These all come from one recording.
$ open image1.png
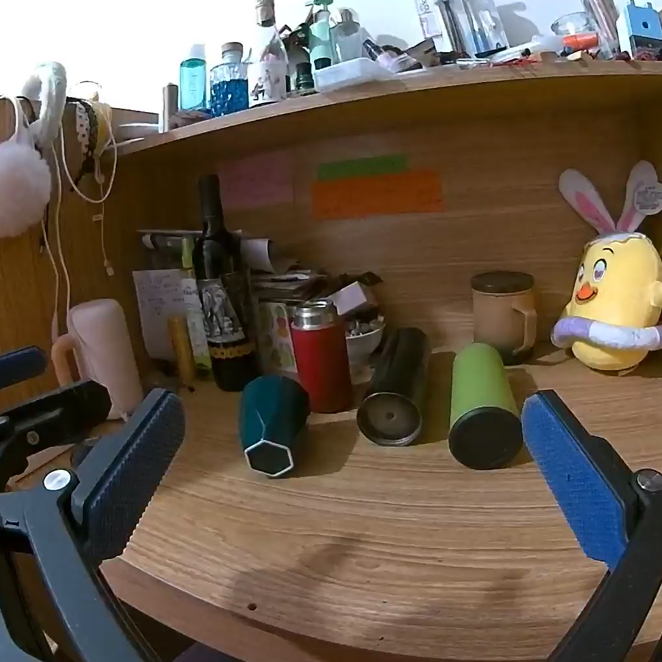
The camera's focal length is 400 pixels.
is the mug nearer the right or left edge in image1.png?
left

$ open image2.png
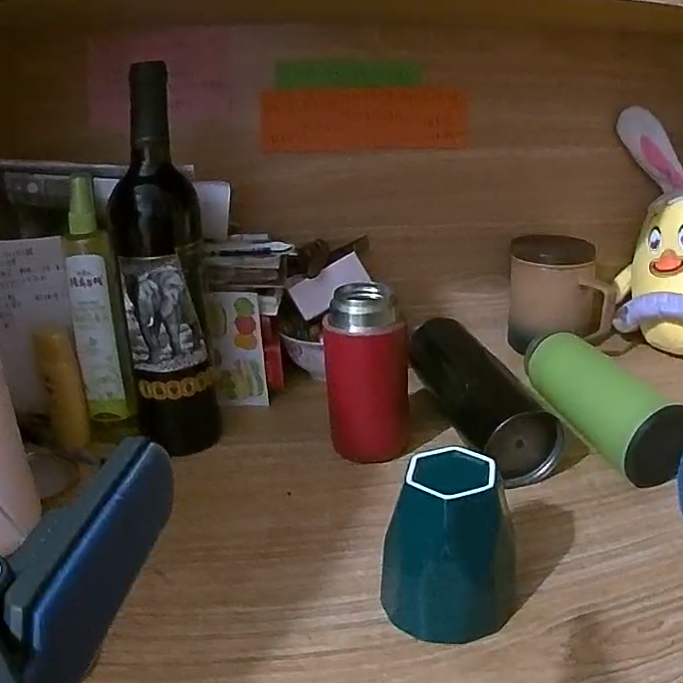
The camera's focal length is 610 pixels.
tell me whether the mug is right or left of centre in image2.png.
right

